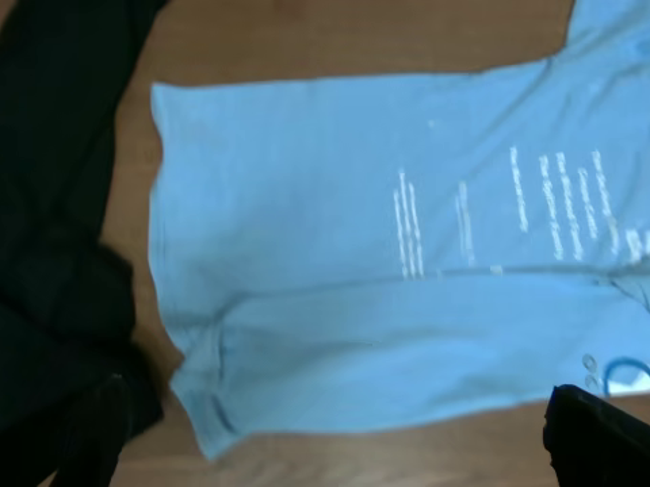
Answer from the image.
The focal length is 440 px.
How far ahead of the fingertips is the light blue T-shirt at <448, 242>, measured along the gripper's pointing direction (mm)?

Approx. 339 mm.

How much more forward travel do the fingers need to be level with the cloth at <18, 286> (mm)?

Approx. 267 mm.

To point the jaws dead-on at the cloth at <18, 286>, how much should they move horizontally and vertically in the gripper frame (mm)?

292 mm to the left; 136 mm down.

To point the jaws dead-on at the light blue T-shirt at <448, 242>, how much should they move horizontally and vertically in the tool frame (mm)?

112 mm to the right; 126 mm down.

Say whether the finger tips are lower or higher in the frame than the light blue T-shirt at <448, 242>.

Lower.

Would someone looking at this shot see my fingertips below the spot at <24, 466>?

No.

